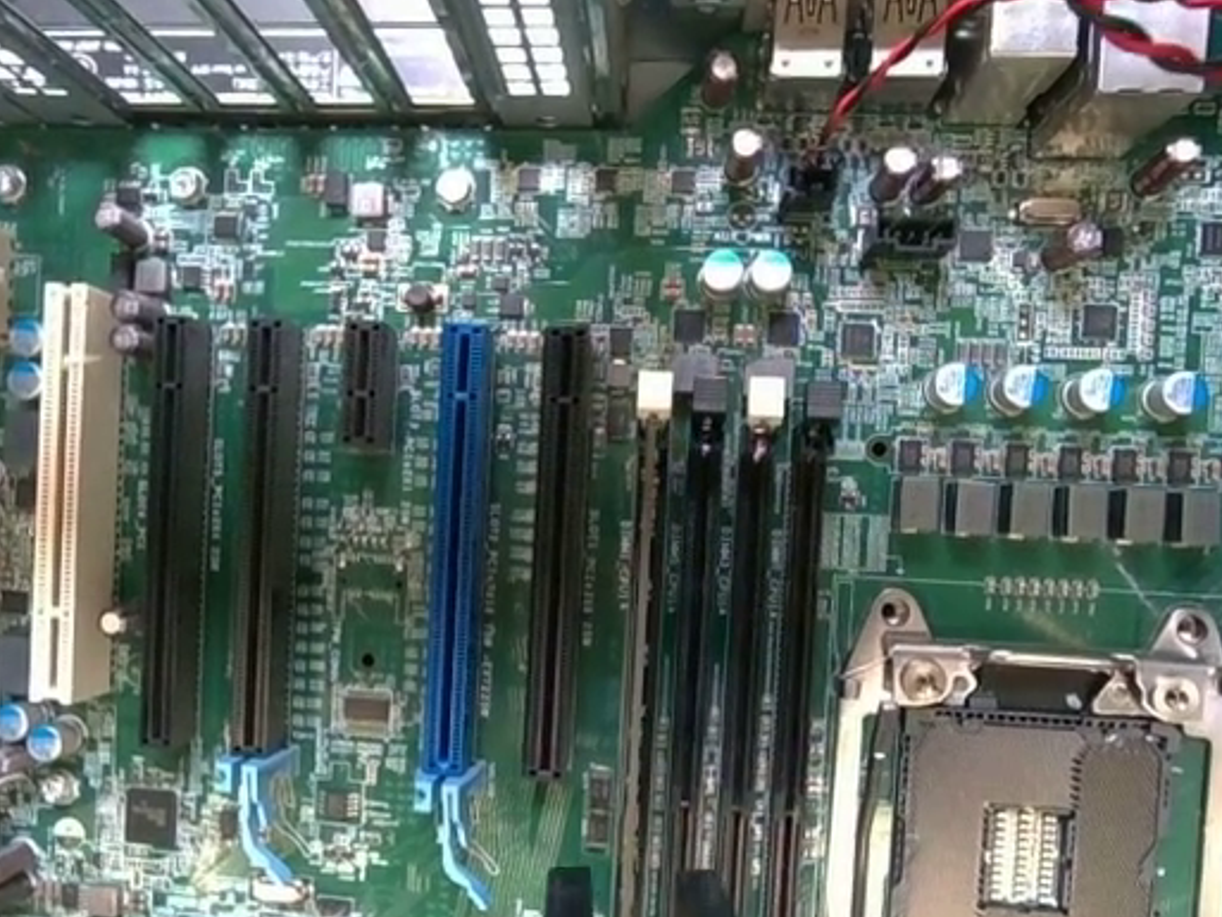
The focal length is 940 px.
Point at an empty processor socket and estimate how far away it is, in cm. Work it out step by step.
Position in the image: (1027, 832)
Edges: (902, 845), (1147, 862)
Size in the image = √((1147 − 902)² + (862 − 845)²) = 246 px
Real size ≈ 4.7 cm
Distance from the camera = focal length × real size ÷ size in the image = 940 × 4.7 ÷ 246 = 18.0 cm
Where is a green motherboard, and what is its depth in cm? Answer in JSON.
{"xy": [375, 608], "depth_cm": 19.9}
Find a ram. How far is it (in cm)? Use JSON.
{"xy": [637, 730], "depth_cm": 19.1}
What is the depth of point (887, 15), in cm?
17.0
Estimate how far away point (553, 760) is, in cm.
18.6
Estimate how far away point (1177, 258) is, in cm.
18.0
